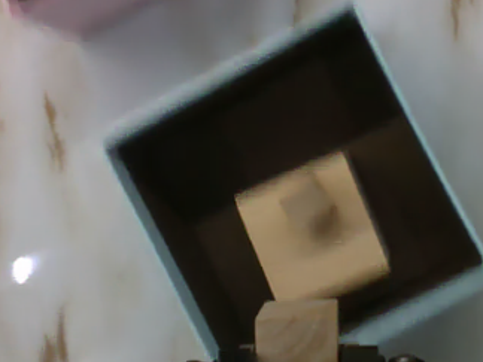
How wide should I open the fingers to get around the block at x=303, y=213?
[A] 4.5 inches [B] 2.3 inches
B

Tell me the distance from the viewpoint to the block at x=303, y=213.
[A] 7.6 inches [B] 21.3 inches [C] 35.6 inches [D] 12.7 inches
D

